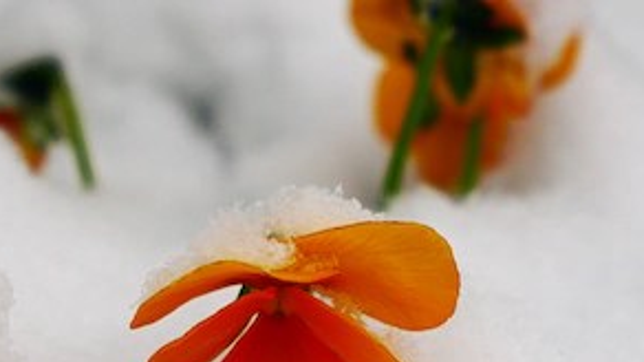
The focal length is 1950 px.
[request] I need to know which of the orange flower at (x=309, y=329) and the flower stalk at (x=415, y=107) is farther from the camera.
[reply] flower stalk
